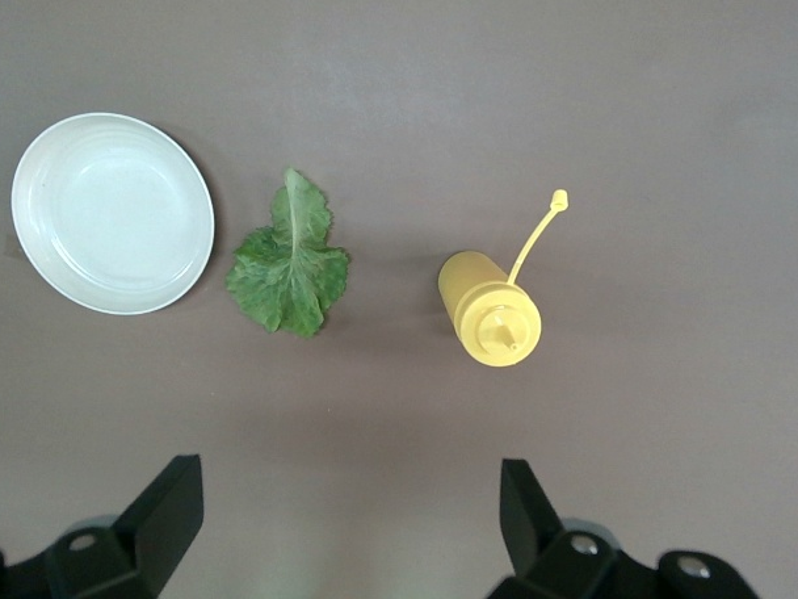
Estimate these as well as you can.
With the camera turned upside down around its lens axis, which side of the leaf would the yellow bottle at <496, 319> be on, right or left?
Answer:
left
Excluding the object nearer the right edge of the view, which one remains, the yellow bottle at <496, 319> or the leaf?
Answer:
the leaf
